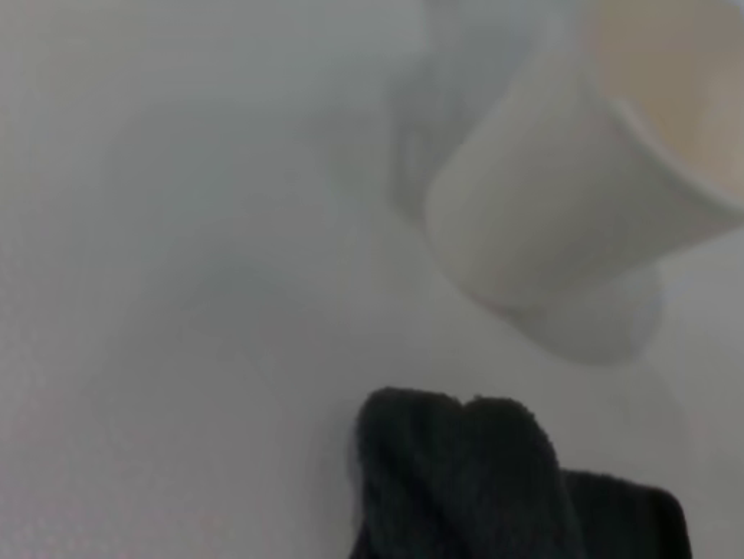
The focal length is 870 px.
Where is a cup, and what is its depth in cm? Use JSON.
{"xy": [631, 147], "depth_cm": 18.2}
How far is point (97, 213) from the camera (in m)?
0.211
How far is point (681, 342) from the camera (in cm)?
28.5
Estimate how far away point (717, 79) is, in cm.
22.4
